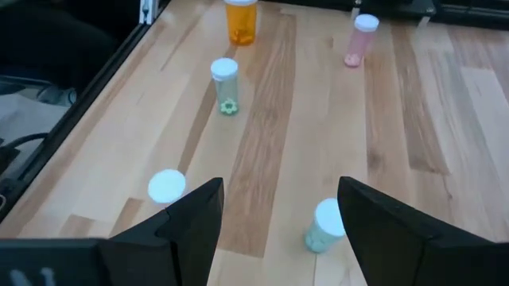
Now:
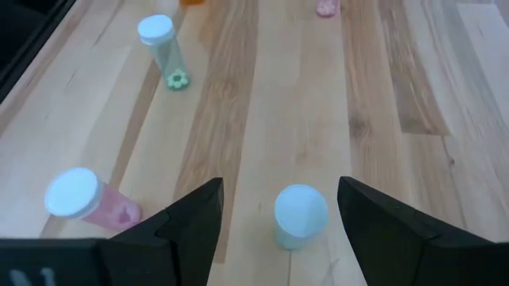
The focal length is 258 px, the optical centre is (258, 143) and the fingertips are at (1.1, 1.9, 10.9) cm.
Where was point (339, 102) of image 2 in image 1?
[359, 138]
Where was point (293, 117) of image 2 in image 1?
[322, 147]
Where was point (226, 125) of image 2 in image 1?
[267, 148]
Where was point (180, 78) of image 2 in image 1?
[231, 106]
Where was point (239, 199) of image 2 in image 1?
[277, 209]
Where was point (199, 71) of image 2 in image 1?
[246, 101]
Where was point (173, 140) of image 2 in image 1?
[224, 155]
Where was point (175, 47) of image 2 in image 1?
[231, 82]
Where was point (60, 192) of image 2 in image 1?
[159, 186]
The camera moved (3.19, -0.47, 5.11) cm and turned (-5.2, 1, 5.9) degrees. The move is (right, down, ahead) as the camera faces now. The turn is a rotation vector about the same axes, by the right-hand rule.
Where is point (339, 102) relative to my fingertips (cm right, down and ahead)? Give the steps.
In image 1: (359, 138)
Lens distortion: small, but the parallax is too slight for a reliable depth
Depth ≈ 23.2 cm
Right of the camera = (x - centre x) · depth / focal length = (339 - 258) · 23.2 / 258 = 7.3 cm
Down from the camera = (y - centre y) · depth / focal length = (102 - 143) · 23.2 / 258 = -3.7 cm
Offset = (right, down, depth) - fingertips = (7.3, -3.7, 23.2) - (1.1, 1.9, 10.9) = (6.2, -5.6, 12.3) cm
Between the fingers? no
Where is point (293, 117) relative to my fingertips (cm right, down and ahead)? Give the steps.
In image 1: (322, 147)
Lens distortion: small
With the camera's turn undone = (322, 147) rotated by (5.2, -1, -5.9) degrees = (316, 117)
Parallax in x = 316 - 293 = 23 px
Pixels from centre = 316 - 258 = 58 px
Depth = (focal length · move right - pixels from centre · move ahead) / parallax = (258 · 3.19 - 58 · 5.11) / 23 = (823.02 - 296.38) / 23 = 526.64 / 23 = 22.9 cm
Right of the camera = (x - centre x) · depth / focal length = (293 - 258) · 22.9 / 258 = 3.1 cm
Down from the camera = (y - centre y) · depth / focal length = (117 - 143) · 22.9 / 258 = -2.3 cm
Offset = (right, down, depth) - fingertips = (3.1, -2.3, 22.9) - (1.1, 1.9, 10.9) = (2.0, -4.2, 12.0) cm
Between the fingers? no
